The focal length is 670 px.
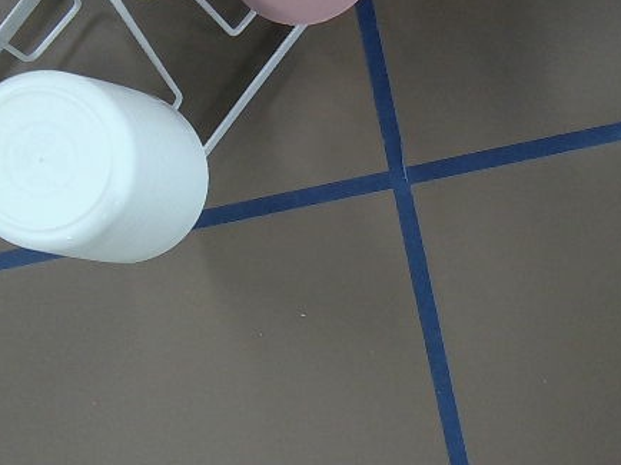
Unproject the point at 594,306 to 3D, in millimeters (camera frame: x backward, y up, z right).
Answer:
(-357, -40, 152)

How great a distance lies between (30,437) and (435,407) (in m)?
0.224

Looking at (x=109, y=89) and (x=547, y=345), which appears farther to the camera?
(x=547, y=345)

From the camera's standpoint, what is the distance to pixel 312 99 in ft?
1.190

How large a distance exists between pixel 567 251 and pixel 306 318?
0.145 metres

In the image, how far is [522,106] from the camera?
0.358 metres

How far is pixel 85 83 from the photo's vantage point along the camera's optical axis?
0.207 meters

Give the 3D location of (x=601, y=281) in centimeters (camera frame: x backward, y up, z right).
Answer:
(-35.7, -2.6, 15.6)

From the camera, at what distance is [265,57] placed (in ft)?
1.191

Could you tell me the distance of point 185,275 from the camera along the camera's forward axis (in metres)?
0.365

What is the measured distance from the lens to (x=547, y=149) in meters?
0.358

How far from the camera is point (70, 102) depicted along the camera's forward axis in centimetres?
20.4

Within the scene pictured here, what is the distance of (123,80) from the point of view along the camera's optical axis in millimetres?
366

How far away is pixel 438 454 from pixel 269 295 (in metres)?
0.126

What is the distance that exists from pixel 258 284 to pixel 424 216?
0.097 meters

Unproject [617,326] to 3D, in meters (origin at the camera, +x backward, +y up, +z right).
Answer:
(-0.357, -0.051, 0.164)

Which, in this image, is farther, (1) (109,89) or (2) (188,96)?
(2) (188,96)

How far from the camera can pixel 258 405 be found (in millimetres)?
363

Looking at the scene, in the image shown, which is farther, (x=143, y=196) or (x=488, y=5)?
(x=488, y=5)

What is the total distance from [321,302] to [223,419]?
0.084m

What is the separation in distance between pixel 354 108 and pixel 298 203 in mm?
60
